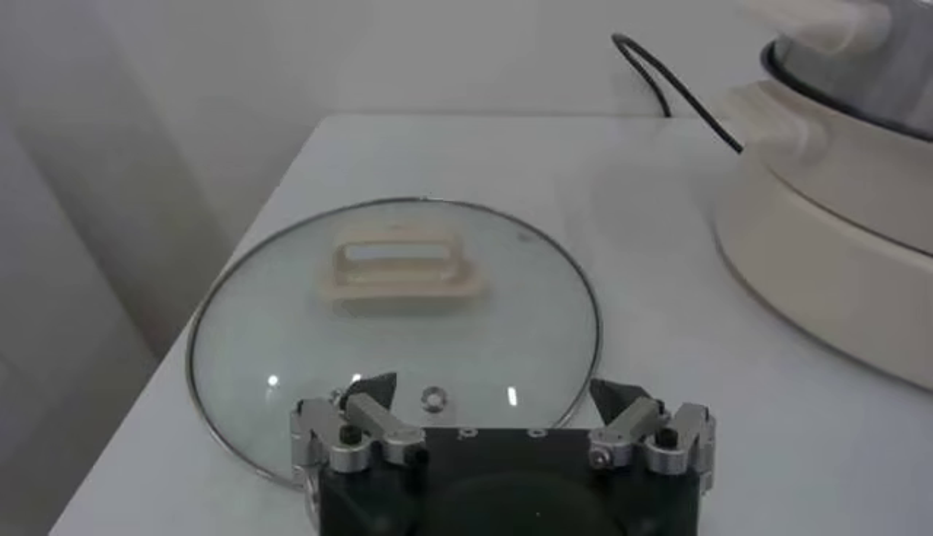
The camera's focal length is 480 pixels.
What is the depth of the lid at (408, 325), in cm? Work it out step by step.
Physical span ≈ 28.0 cm
Edge pixels: (189, 371), (590, 287)
Span in the image = √((590 - 189)² + (371 - 287)²) = 410 px
Distance = focal length · physical span / span in the image = 480 · 28.0 / 410 = 32.8 cm
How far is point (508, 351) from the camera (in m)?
0.32
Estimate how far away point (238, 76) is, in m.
0.60
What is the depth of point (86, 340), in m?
0.59
